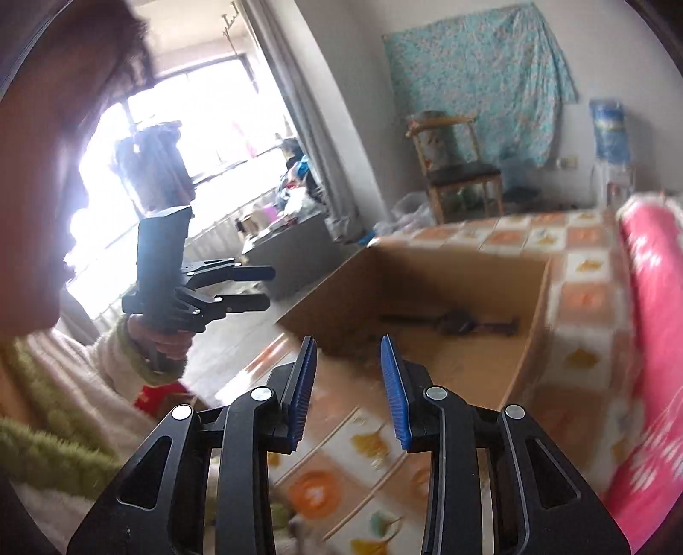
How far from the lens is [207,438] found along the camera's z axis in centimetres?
6.3

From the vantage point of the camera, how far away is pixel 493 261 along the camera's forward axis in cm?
30.1

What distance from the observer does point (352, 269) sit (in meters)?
0.404

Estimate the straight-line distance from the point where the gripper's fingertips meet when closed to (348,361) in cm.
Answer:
26.7

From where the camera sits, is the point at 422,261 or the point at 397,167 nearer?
the point at 422,261

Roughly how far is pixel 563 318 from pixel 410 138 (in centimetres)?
179.1

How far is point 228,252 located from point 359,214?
124.6 cm

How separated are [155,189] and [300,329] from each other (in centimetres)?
160.2

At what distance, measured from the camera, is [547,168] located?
1.178 meters

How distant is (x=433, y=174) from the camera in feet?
4.288

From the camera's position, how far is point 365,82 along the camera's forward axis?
135.5 cm

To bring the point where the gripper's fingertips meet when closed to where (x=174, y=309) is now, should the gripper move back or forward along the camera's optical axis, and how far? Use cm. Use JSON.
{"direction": "forward", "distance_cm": 7.6}

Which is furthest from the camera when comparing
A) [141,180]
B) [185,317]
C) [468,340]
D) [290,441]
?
[141,180]

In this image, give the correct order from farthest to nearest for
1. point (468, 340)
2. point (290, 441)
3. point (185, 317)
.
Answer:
point (468, 340)
point (185, 317)
point (290, 441)

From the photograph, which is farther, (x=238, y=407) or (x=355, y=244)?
(x=355, y=244)

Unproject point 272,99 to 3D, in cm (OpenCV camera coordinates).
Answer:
(-75.5, -178.9, 208.0)

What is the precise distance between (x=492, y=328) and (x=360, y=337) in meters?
0.207

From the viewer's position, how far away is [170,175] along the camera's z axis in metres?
1.304

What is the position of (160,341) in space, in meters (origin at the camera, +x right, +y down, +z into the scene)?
(-0.199, 0.067, 0.219)

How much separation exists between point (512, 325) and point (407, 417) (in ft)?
1.025

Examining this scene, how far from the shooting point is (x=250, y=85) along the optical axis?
6.225 ft

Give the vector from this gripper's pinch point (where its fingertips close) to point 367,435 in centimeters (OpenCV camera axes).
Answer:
(2.1, 14.8, 14.0)

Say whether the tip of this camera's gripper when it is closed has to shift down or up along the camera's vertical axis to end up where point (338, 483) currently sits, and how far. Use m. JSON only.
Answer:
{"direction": "down", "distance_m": 0.189}

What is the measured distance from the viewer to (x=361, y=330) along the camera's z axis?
0.430 meters

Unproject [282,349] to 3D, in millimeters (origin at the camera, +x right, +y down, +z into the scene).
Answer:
(-120, 130, 457)

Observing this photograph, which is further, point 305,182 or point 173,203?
point 305,182

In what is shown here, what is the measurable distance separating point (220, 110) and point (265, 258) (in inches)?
64.15
